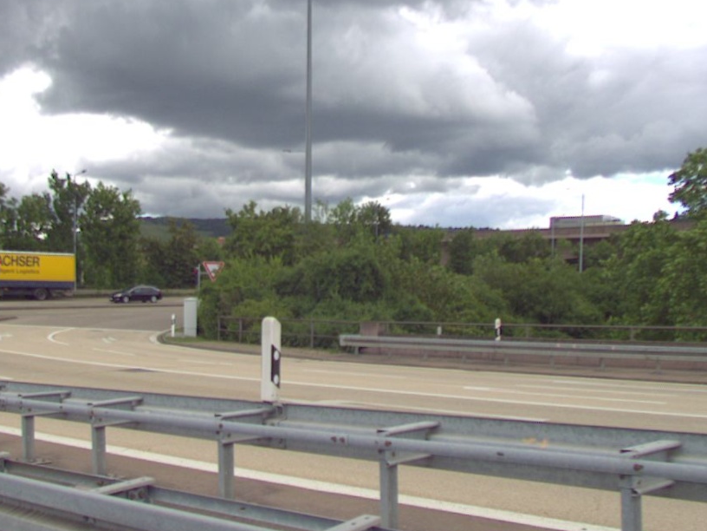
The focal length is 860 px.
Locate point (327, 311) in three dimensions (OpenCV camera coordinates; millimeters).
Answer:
(-1061, 1710, 33444)

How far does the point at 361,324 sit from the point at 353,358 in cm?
207

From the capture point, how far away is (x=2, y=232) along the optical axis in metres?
71.5

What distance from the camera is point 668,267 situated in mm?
48959

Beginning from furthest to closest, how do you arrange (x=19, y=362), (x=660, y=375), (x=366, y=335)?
1. (x=366, y=335)
2. (x=19, y=362)
3. (x=660, y=375)

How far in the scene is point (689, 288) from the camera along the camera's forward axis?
4844cm

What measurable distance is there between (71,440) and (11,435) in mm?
728

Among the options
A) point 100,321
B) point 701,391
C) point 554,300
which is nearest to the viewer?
point 701,391

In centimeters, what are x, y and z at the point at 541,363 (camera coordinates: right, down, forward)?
(496, 256, 2379)

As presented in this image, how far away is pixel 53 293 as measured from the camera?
7210cm

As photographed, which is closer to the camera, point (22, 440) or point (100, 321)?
point (22, 440)

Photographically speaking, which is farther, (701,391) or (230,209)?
(230,209)

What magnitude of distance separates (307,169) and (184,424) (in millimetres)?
54163

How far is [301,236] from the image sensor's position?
56.9m

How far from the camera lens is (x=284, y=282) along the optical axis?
1504 inches

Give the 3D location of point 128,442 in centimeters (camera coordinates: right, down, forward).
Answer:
(-236, 179, 876)

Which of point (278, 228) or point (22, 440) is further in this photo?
point (278, 228)

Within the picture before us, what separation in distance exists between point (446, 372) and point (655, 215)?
139 ft

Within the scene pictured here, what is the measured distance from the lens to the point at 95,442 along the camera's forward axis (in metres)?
8.72

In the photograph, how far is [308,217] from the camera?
59552 mm

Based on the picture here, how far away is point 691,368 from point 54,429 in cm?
1636

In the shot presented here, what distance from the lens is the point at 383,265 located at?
3675 centimetres

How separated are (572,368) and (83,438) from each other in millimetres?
15582
